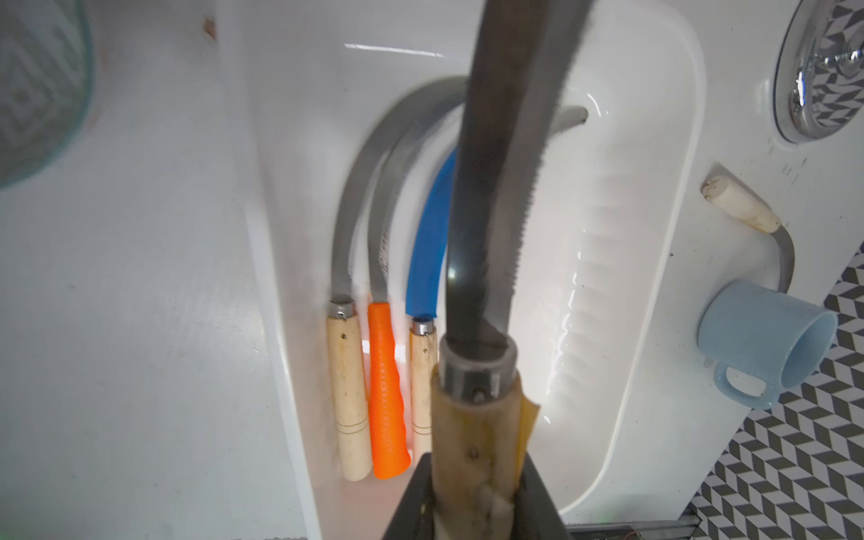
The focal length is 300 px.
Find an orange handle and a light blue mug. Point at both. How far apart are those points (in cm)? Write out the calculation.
Orange handle: pixel (385, 397), depth ≈ 24.1 cm
Light blue mug: pixel (762, 340), depth ≈ 32.6 cm
Offset across the image ≈ 39.0 cm
Depth offset = 32.6 - 24.1 = 8.5 cm
Total distance = sqrt(offset across the image^2 + depth offset^2) = sqrt(39.0^2 + 8.5^2) = 39.9 cm
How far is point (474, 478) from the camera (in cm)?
6.5
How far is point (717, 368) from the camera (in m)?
0.408
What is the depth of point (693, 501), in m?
0.606
